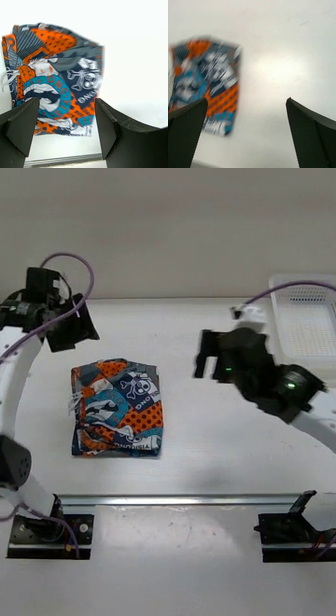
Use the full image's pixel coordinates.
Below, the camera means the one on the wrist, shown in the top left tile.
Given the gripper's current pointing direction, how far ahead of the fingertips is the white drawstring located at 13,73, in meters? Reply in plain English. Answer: The forward offset of the white drawstring located at 13,73 from the gripper's fingertips along the gripper's axis is 0.156 meters.
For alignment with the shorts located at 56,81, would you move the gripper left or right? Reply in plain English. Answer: In the photo, the shorts located at 56,81 is found to the left of the gripper.
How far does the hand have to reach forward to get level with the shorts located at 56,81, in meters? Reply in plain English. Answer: Along the gripper's pointing direction, the shorts located at 56,81 lies ahead of the fingertips by 0.146 meters.
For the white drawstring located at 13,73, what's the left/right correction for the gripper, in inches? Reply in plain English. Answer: Lining my fingers up with the white drawstring located at 13,73 takes a sideways move of 5.4 inches to the left.
